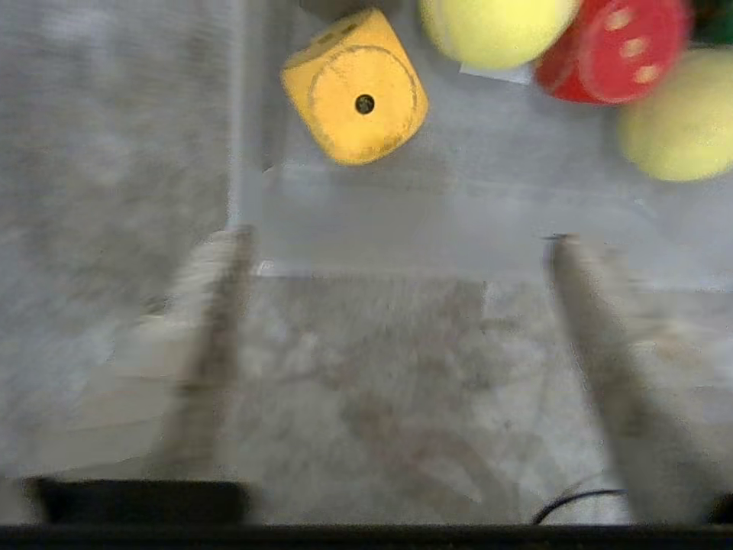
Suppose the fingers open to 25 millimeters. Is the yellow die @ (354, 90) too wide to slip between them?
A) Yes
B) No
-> A)
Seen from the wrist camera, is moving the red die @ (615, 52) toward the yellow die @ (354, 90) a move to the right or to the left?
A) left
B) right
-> A)
